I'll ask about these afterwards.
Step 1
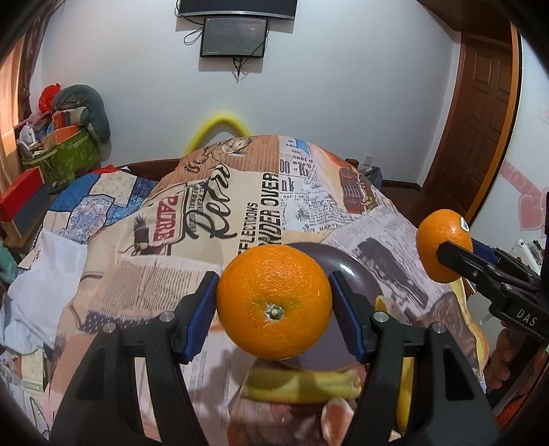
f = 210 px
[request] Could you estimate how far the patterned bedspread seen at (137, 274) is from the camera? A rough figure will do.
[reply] ~25 centimetres.
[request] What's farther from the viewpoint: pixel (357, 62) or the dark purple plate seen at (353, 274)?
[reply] Pixel (357, 62).
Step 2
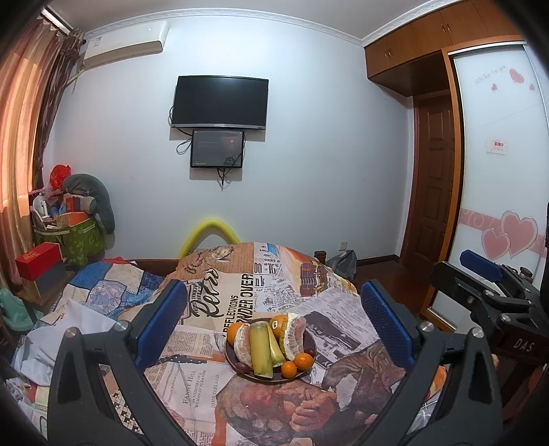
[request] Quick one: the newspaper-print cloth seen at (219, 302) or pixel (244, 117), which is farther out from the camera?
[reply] Pixel (244, 117).
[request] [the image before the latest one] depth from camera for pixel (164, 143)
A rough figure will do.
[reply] ~129 centimetres.
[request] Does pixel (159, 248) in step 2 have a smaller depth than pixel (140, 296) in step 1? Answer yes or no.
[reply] No.
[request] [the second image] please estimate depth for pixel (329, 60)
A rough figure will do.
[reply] ~155 centimetres.
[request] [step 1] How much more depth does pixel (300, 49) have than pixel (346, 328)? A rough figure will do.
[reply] ~98 centimetres.
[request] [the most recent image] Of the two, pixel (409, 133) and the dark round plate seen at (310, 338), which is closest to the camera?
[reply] The dark round plate seen at (310, 338).
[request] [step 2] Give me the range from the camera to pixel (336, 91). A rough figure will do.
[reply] ~165 centimetres.
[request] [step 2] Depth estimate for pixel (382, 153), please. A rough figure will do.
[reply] ~194 centimetres.
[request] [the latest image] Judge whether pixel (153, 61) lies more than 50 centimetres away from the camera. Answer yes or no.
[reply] Yes.
